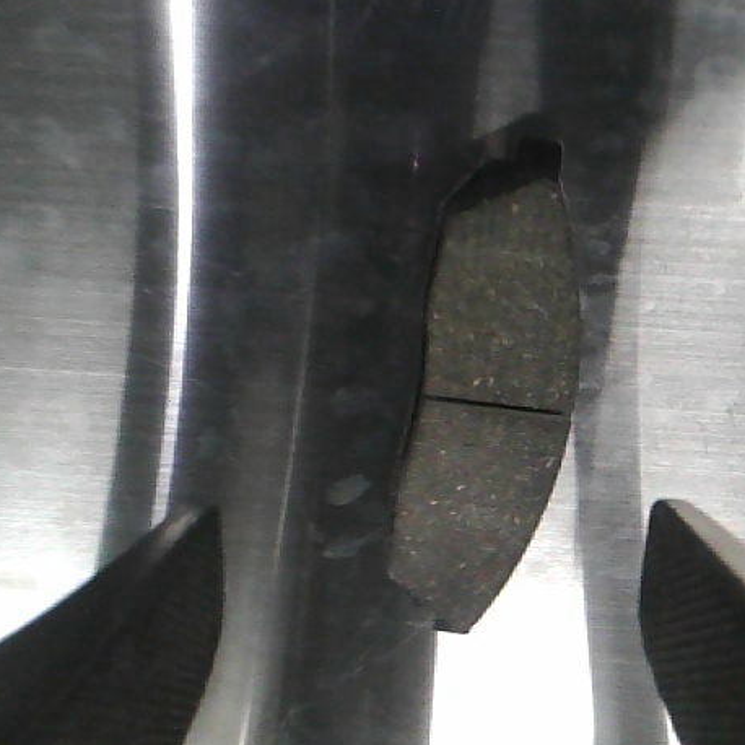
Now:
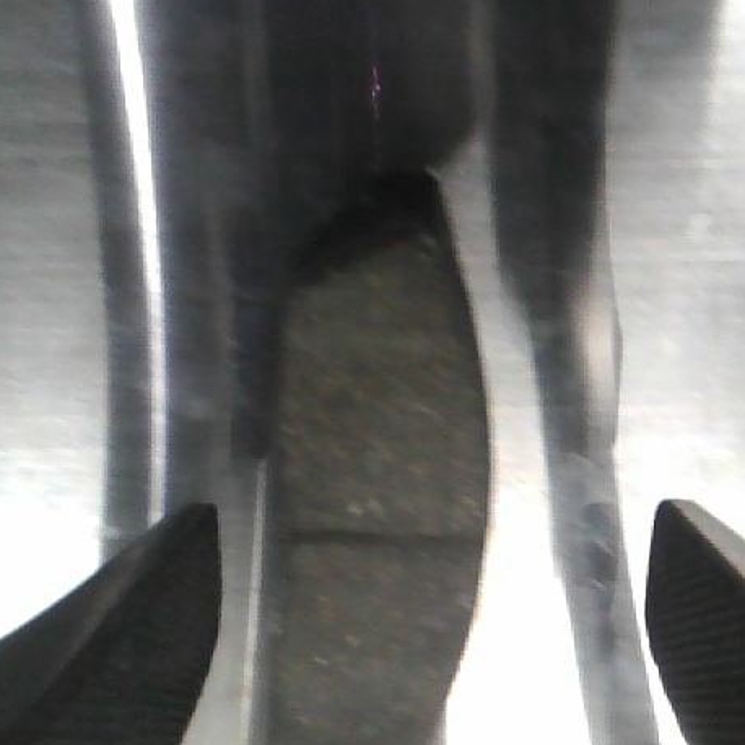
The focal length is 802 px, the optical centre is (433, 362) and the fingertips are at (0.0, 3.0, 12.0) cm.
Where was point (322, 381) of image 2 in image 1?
[467, 281]
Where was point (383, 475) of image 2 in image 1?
[500, 356]
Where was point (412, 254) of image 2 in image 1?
[544, 192]
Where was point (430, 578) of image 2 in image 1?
[525, 441]
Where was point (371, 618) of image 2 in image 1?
[475, 470]
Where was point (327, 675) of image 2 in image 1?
[437, 515]
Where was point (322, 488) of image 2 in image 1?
[454, 363]
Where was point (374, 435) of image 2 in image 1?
[499, 325]
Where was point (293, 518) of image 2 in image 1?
[428, 385]
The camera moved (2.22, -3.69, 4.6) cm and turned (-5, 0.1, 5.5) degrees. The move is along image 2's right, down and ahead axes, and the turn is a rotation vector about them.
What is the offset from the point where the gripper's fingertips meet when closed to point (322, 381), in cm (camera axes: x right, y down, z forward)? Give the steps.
Match in image 1: (467, 281)
Lens distortion: small
Corrected for the turn = (467, 281) rotated by (5, -0.1, -5.5) degrees = (455, 207)
Disparity in y = 207 - 381 = -174 px
Pixels from centre = 207 - 362 = -155 px
Depth = (focal length × move down - pixels from centre × move ahead) / disparity = (802 × (-3.69) - (-155) × 4.6) / (-174) = (-2959.38 - (-713)) / (-174) = -2246.38 / (-174) = 12.9 cm
Right of the camera = (x - centre x) × depth / focal length = (322 - 433) × 12.9 / 802 = -1.8 cm
Down from the camera = (y - centre y) × depth / focal length = (381 - 362) × 12.9 / 802 = 0.3 cm
From the fingertips = (right, down, depth) - fingertips = (-1.8, 0.3, 12.9) - (0.0, 3.0, 12.0) = (-1.8, -2.7, 0.9) cm
If I closed now, would that point be between the fingertips? no
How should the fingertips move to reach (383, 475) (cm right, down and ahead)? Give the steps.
Match in image 1: (500, 356)
Lens distortion: small
Corrected for the turn = (500, 356) rotated by (5, -0.1, -5.5) degrees = (495, 280)
Disparity in y = 280 - 475 = -195 px
Pixels from centre = 280 - 362 = -82 px
Depth = (focal length × move down - pixels from centre × move ahead) / disparity = (802 × (-3.69) - (-82) × 4.6) / (-195) = (-2959.38 - (-377.2)) / (-195) = -2582.18 / (-195) = 13.2 cm
Right of the camera = (x - centre x) × depth / focal length = (383 - 433) × 13.2 / 802 = -0.8 cm
Down from the camera = (y - centre y) × depth / focal length = (475 - 362) × 13.2 / 802 = 1.9 cm
From the fingertips = (right, down, depth) - fingertips = (-0.8, 1.9, 13.2) - (0.0, 3.0, 12.0) = (-0.8, -1.1, 1.2) cm
If I closed now, would that point be between the fingertips? no
